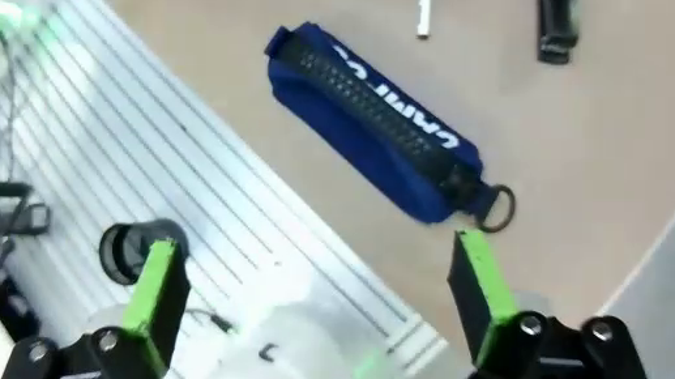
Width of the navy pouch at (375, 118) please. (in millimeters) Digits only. 84
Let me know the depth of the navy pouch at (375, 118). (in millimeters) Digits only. 362
